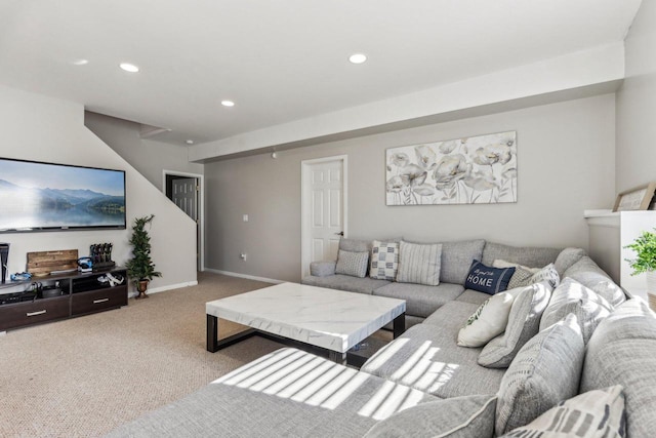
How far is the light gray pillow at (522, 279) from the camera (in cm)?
274.8
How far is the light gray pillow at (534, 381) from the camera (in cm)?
75.5
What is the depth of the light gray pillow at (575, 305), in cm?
120.2
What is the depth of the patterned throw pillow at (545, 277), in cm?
193.5
